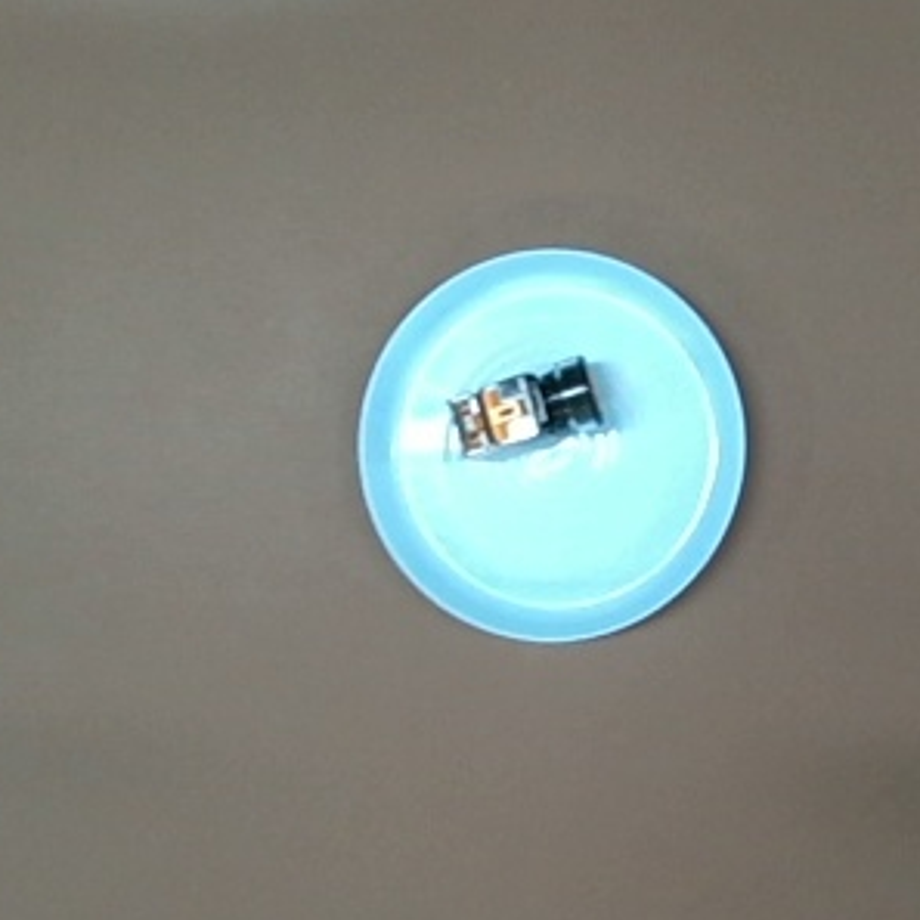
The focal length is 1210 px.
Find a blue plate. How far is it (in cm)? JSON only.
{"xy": [568, 540], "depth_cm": 58.5}
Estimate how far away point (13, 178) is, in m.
0.608
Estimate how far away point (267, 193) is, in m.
0.594
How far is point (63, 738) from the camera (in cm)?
63.0
